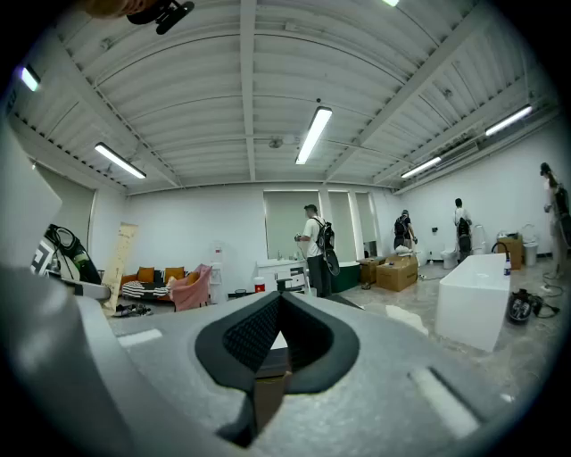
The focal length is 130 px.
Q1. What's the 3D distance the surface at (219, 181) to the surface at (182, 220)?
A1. 4.2 ft

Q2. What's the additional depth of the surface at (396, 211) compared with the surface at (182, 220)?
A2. 3.9 ft

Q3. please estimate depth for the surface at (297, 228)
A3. 10.8 ft

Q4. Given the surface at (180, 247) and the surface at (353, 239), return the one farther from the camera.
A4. the surface at (353, 239)

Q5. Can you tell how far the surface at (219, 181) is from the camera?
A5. 9.5 ft

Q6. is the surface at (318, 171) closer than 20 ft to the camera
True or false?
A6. true

